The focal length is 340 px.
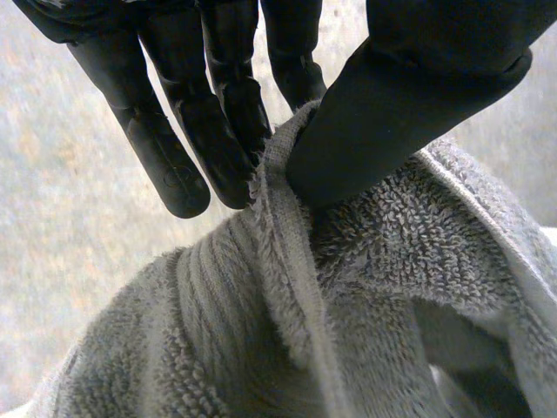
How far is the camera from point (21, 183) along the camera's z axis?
0.586 meters

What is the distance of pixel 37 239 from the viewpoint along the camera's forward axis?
0.598 meters

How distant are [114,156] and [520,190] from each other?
1.117m

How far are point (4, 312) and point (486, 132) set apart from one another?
119.5cm

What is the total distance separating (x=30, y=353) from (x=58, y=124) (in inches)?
16.13

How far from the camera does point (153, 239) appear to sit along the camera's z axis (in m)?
0.665

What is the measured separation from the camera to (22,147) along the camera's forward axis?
0.585 metres

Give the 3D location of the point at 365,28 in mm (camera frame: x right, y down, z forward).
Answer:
(205, -439, 810)

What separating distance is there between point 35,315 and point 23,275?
0.075 m

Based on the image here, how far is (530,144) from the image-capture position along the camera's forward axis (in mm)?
1033

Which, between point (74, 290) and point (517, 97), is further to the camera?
point (517, 97)

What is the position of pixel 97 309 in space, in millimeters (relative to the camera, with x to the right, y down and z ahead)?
(-340, 183, 635)

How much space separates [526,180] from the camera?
1.039m

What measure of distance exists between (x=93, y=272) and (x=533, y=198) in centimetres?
123.0

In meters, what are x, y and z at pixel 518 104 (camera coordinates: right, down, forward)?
(0.707, -0.319, 1.001)

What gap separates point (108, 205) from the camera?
0.635 m

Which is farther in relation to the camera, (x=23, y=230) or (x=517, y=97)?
(x=517, y=97)

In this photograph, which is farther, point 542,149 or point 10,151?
point 542,149

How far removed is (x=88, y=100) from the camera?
617 mm

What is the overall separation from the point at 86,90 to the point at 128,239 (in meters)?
0.282

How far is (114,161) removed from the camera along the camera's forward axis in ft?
2.086
